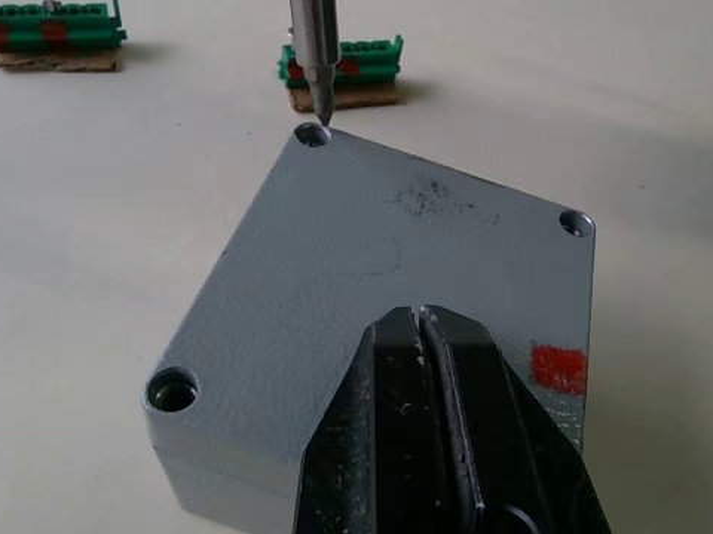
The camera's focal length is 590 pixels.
what is distance of the surface at [66, 42] to the camera
Round it. -> 22 centimetres, roughly.
What's nearer the camera in this picture, the lid located at [391, 264] or the surface at [575, 100]? -> Looks like the lid located at [391, 264].
The surface at [272, 77] is it farther from camera than the surface at [468, 476]? -> Yep.
Tell me if the surface at [389, 249] is beyond 24 centimetres from the camera. -> Nope.
What is the depth value of the surface at [514, 206]? Round it. -> I'd say 13 centimetres.
the depth at the surface at [443, 257]? Round it. -> Looks like 12 centimetres.
